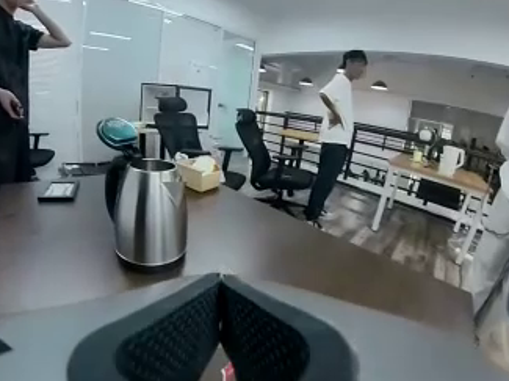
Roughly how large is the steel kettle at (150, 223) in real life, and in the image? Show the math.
True size ~ 22.2 cm
Edge pixels: (150, 159), (150, 268)
Size in pixels = 268 - 159 = 109 px
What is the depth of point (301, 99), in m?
5.798
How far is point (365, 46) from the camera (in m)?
3.112
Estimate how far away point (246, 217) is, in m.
0.740
